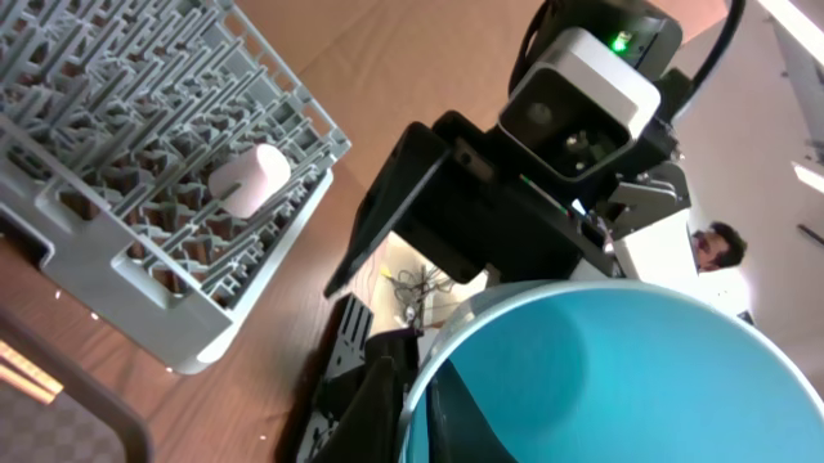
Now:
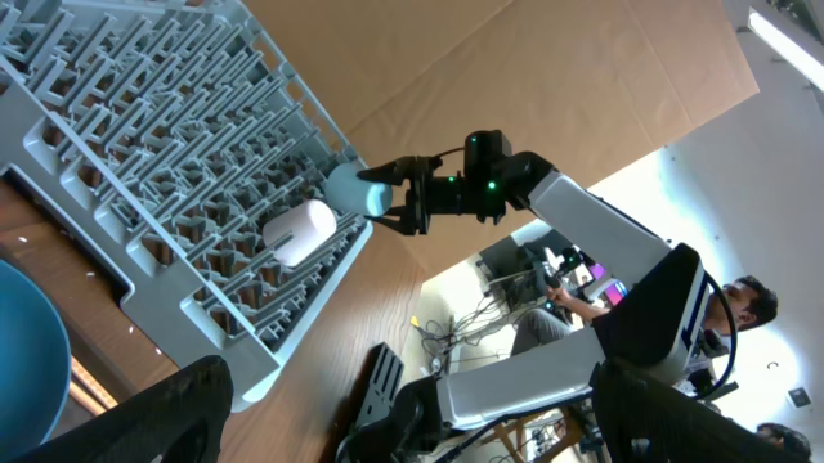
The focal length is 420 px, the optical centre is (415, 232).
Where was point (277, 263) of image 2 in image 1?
[227, 215]
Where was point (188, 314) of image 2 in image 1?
[122, 273]
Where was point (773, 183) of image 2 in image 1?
[729, 119]
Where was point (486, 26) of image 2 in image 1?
out of view
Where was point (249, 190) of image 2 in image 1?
[189, 137]
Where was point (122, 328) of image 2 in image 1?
[46, 294]
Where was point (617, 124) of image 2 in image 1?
hidden
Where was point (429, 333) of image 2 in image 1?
[402, 283]
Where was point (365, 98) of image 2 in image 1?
[315, 33]
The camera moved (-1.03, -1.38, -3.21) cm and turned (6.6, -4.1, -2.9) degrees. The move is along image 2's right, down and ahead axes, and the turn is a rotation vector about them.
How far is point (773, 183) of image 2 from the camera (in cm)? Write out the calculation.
Same point in image 1: (729, 119)
Lens distortion: small
Corrected for the turn = (729, 119) rotated by (-6.6, 4.1, 2.9) degrees = (775, 182)
Shift in x = 775 − 773 = 2 px, too small to triangulate
Depth ≈ 322.1 cm
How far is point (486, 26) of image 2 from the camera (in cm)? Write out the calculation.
Same point in image 1: out of view, so can't triangulate
Depth ≈ 83.2 cm
